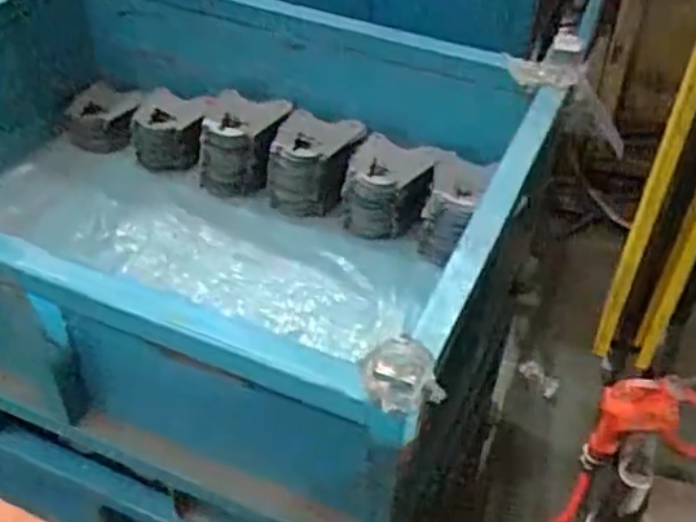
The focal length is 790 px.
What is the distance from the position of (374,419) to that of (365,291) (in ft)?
1.642

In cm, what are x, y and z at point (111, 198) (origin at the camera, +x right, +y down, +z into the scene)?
(-39.2, -10.4, 131.0)

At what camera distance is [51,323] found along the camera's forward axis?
3.020 ft

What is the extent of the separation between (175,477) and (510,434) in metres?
0.896

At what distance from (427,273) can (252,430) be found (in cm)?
41.9

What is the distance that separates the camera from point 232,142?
128.4 centimetres

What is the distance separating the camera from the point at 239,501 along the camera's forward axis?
98.0cm

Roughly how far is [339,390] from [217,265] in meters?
0.538

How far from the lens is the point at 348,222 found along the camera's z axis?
4.208ft

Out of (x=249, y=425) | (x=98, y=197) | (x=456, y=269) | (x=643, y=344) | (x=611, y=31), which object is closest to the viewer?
(x=643, y=344)

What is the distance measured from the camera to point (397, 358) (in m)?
0.701

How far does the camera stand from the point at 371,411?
28.89 inches

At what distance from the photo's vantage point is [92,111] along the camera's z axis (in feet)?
4.529

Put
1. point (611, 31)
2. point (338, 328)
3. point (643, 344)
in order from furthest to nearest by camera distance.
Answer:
point (611, 31), point (338, 328), point (643, 344)

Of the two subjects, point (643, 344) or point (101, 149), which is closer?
point (643, 344)

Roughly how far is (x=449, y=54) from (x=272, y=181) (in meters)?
0.349

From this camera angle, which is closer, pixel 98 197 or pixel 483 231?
pixel 483 231

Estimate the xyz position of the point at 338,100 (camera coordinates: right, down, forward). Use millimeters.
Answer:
(-16, -267, 1301)

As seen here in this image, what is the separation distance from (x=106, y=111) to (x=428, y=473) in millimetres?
861

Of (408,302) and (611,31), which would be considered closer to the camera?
(408,302)

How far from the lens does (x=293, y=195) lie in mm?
1297

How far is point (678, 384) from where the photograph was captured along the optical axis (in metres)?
0.584

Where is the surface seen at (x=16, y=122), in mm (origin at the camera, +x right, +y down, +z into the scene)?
(-544, -228, 1294)
